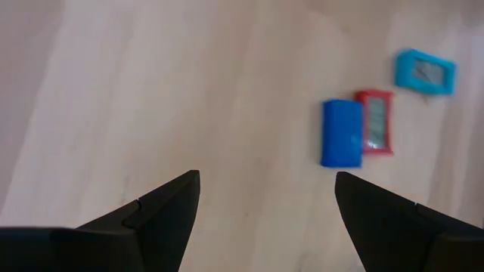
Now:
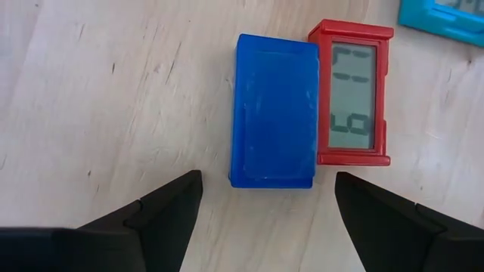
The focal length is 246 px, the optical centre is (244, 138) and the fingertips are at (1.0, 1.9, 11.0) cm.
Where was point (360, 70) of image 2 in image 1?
[378, 111]
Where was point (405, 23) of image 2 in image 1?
[398, 85]
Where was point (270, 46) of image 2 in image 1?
[344, 104]
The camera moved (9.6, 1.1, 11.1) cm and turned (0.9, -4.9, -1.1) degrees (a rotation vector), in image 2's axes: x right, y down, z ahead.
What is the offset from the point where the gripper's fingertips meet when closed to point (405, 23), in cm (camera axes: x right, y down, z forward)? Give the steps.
Match in image 1: (398, 85)
Lens distortion: small
Corrected for the turn = (398, 85) rotated by (-0.9, 4.9, 1.1) degrees = (429, 89)
Disparity in y = 89 - 23 = 66 px
Pixels from centre = 89 - 138 = -49 px
Depth = (focal length * move down - pixels from centre * move ahead) / disparity = (246 * 1.1 - (-49) * 11.1) / 66 = (270.6 - (-543.9)) / 66 = 814.5 / 66 = 12.3 cm
Right of the camera ~ 8.2 cm
Down from the camera ~ -5.8 cm
Offset = (right, down, depth) - fingertips = (8.2, -5.8, 12.3) - (1.0, 1.9, 11.0) = (7.2, -7.7, 1.3) cm
Between the fingers? no
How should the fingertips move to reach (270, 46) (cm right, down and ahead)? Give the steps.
Match in image 1: (344, 104)
Lens distortion: small
Corrected for the turn = (344, 104) rotated by (-0.9, 4.9, 1.1) degrees = (370, 109)
Disparity in x = 370 - 270 = 100 px
Pixels from centre = 370 - 244 = 126 px
Depth = (focal length * move right - pixels from centre * move ahead) / disparity = (246 * 9.6 - 126 * 11.1) / 100 = (2361.6 - 1398.6) / 100 = 963 / 100 = 9.6 cm
Right of the camera = (x - centre x) * depth / focal length = (270 - 244) * 9.6 / 246 = 1.0 cm
Down from the camera = (y - centre y) * depth / focal length = (46 - 138) * 9.6 / 246 = -3.6 cm
Offset = (right, down, depth) - fingertips = (1.0, -3.6, 9.6) - (1.0, 1.9, 11.0) = (0.0, -5.5, -1.4) cm
Between the fingers? no
